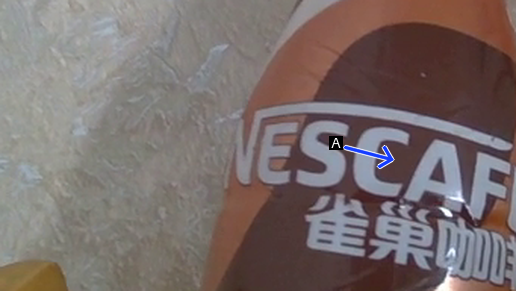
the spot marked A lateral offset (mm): right: 9
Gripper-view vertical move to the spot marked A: up
